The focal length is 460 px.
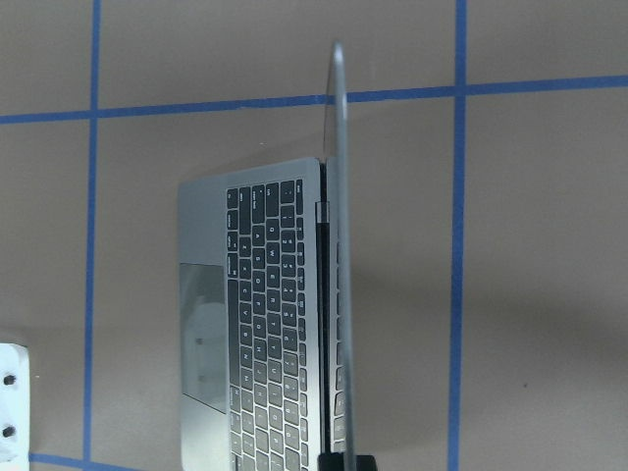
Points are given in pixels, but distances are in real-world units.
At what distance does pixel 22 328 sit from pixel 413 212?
1.566 ft

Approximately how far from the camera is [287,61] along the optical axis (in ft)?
1.531

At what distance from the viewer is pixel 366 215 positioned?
43.9 cm

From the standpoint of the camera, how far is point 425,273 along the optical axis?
425 mm

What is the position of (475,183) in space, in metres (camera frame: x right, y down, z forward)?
(0.148, -0.050, 0.418)

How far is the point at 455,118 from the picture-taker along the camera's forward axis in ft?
1.390

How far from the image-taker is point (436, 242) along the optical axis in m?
0.423

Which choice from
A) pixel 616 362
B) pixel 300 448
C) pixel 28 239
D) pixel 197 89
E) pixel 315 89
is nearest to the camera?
pixel 300 448

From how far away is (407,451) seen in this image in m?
0.425

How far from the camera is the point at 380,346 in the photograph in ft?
1.424

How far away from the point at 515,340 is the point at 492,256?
77mm

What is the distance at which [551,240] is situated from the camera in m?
0.402

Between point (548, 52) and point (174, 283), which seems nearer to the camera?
point (548, 52)

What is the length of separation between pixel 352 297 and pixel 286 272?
0.307ft

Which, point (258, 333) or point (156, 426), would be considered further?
point (156, 426)

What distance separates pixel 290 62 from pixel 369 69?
0.268 feet

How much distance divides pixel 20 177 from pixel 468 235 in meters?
0.519

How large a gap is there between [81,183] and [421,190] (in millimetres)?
383

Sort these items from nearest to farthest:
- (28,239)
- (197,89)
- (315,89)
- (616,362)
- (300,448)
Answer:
1. (300,448)
2. (616,362)
3. (315,89)
4. (197,89)
5. (28,239)

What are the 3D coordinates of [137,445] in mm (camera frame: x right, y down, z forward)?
(-195, 231, 503)

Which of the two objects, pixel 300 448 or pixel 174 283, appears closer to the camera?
pixel 300 448

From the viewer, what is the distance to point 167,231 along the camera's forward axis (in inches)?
19.62

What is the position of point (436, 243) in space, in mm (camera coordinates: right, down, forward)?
(114, 6, 423)
